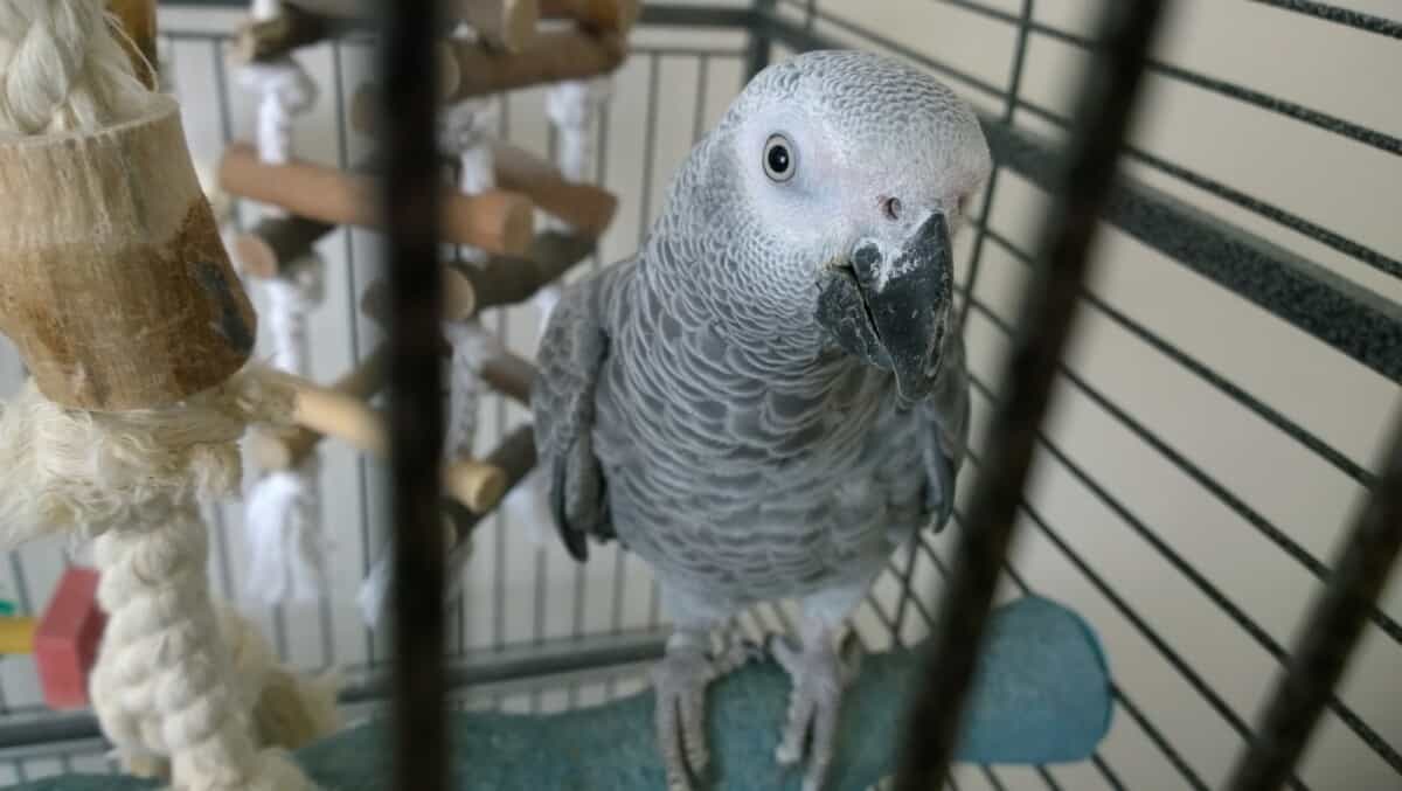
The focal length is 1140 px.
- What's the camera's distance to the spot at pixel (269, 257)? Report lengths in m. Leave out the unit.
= 0.323
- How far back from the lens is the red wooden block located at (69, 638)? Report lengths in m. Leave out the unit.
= 0.333
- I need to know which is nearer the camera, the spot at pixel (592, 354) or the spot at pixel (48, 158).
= spot at pixel (48, 158)
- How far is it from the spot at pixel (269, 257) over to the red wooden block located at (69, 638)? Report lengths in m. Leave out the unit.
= 0.127
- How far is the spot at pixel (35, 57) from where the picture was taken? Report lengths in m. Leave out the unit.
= 0.162
